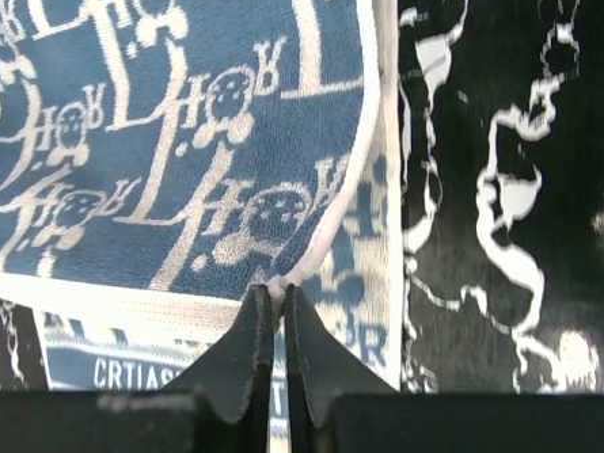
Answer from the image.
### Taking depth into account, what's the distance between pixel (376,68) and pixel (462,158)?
0.053 meters.

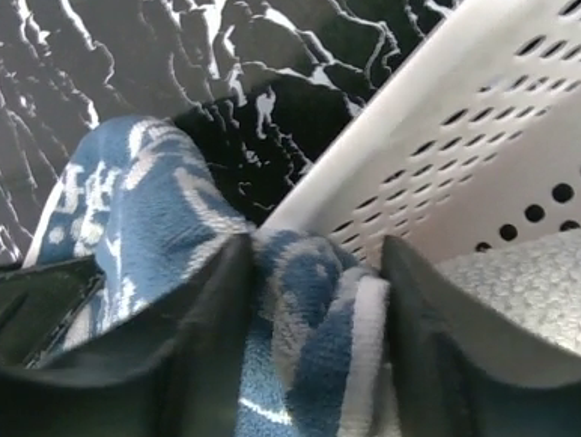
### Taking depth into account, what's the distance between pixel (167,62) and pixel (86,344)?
0.231 meters.

